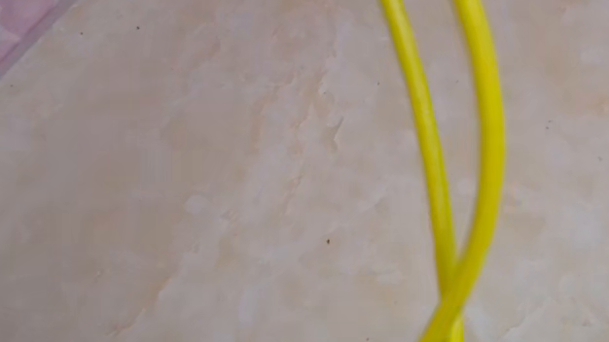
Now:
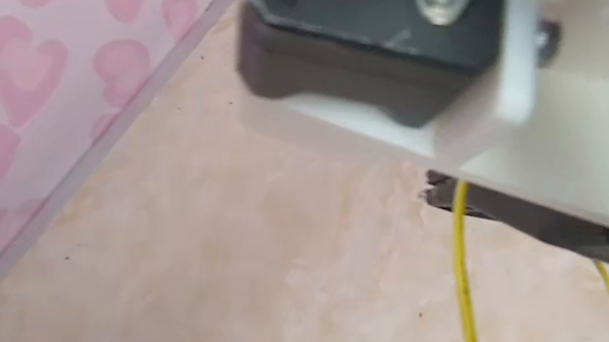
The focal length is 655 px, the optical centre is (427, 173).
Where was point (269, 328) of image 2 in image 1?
[163, 257]
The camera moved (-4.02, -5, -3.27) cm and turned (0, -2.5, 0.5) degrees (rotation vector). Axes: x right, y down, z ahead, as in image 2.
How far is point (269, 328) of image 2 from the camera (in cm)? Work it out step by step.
Same point in image 1: (163, 257)
Lens distortion: small, but non-square pixels can throw off triangulation
Estimated depth ≈ 46.2 cm
